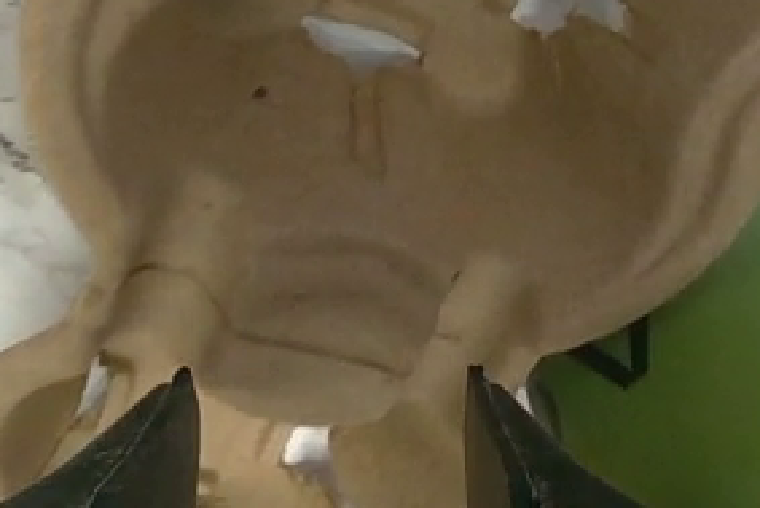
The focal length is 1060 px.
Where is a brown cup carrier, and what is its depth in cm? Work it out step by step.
Position in the image: (355, 165)
Edges: (24, 65), (732, 235)
Span in pixels = sqrt((732 - 24)^2 + (235 - 65)^2) = 728 px
Physical span ≈ 10.0 cm
Depth = focal length * physical span / span in pixels = 1060 * 10.0 / 728 = 14.6 cm
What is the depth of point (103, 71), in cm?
12.7
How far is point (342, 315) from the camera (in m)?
0.154
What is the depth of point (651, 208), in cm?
15.6
